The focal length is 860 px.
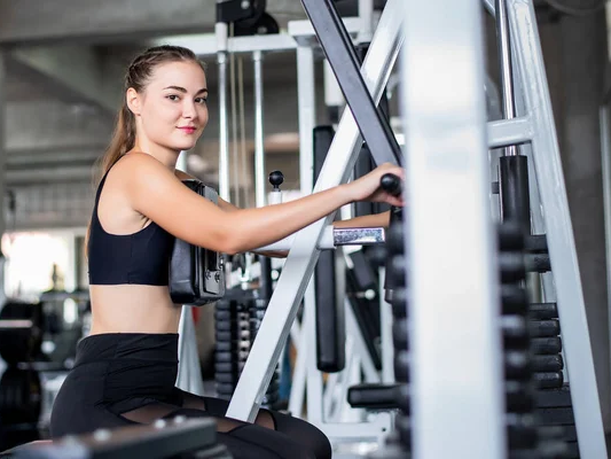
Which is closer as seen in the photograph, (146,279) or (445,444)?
(445,444)

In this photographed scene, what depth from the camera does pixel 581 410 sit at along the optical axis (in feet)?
4.53

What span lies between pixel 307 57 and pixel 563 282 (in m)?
1.81

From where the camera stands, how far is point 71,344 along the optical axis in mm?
7615

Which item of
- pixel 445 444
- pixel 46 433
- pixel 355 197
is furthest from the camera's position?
pixel 46 433

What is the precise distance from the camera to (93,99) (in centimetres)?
891

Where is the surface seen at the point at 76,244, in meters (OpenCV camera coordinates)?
(-3.94, 0.27, 14.79)

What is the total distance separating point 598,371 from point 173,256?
460 centimetres

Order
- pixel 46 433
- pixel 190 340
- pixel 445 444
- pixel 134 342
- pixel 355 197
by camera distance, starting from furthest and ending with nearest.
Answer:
1. pixel 46 433
2. pixel 190 340
3. pixel 134 342
4. pixel 355 197
5. pixel 445 444

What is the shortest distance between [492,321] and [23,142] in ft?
35.1

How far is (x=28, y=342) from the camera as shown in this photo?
5.21 meters

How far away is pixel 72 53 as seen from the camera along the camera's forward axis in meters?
8.44

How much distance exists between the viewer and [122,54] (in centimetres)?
909

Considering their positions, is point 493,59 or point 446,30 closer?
point 446,30

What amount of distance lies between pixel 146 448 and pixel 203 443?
14 cm

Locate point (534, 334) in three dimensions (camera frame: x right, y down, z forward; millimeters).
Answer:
(408, 187, 1528)

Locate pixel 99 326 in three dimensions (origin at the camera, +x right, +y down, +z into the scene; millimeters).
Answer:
(-366, 172, 1526)

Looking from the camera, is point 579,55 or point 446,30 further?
point 579,55

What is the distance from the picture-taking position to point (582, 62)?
574 centimetres

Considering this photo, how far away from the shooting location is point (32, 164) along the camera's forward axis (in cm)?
1235

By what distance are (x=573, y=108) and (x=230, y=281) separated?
3.38 m

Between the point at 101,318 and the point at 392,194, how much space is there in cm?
61

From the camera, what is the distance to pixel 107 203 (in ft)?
4.98
